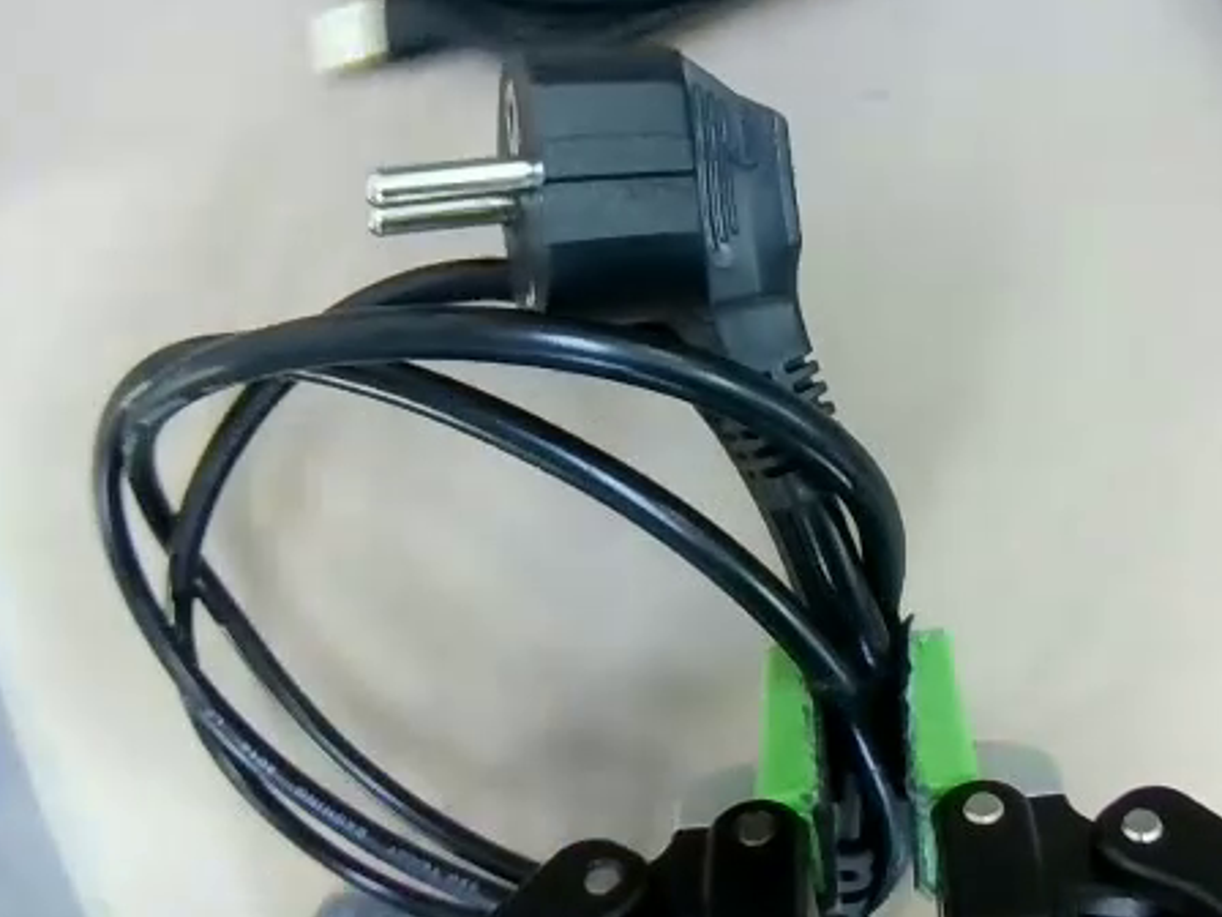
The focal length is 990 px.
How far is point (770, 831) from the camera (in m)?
0.106
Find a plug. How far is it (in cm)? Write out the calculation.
Pixel: (639, 181)
Endpoints: (586, 319), (675, 52)
Size in pixels = sqrt((675 - 586)**2 + (319 - 52)**2) = 281 px
True size ~ 3.4 cm
Distance = focal length * true size / size in pixels = 990 * 3.4 / 281 = 12.0 cm
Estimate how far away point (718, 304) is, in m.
0.119
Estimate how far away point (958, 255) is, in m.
0.169
